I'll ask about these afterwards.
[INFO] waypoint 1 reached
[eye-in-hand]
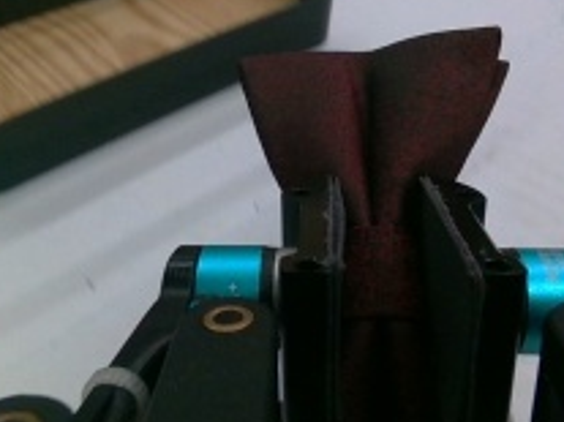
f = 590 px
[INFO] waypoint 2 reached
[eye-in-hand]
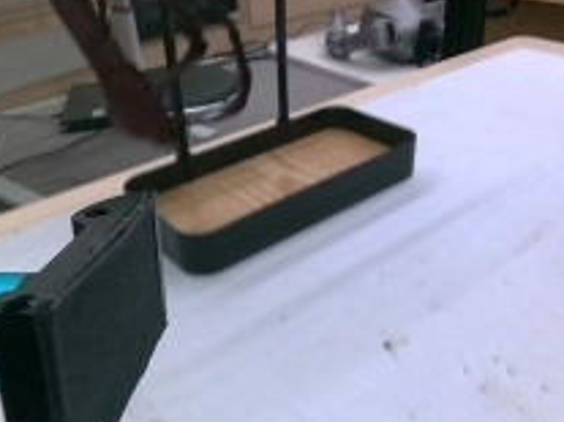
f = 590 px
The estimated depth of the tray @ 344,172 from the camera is 39 centimeters.
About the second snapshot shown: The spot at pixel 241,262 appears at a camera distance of 37 centimeters.
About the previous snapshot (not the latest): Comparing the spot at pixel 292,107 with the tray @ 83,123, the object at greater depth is the tray @ 83,123.
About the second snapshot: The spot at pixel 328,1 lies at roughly 327 centimeters from the camera.
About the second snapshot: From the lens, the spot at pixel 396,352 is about 29 centimeters away.
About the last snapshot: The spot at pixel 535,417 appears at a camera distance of 25 centimeters.
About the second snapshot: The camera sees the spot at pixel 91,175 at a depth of 194 centimeters.
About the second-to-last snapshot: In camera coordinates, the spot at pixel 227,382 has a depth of 6 centimeters.
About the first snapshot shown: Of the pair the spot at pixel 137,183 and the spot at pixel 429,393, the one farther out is the spot at pixel 137,183.
